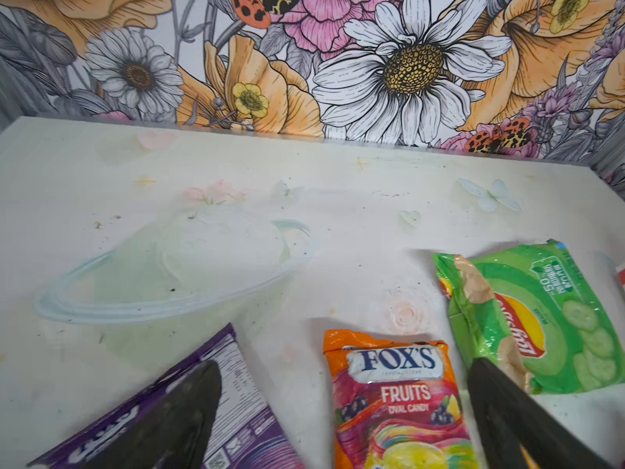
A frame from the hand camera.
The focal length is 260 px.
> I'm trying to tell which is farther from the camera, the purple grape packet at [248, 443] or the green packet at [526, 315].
The green packet, it's more distant.
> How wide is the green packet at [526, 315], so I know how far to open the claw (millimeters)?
It's about 188 millimeters across.
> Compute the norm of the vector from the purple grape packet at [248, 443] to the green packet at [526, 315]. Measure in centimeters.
Estimated: 31.9 centimeters.
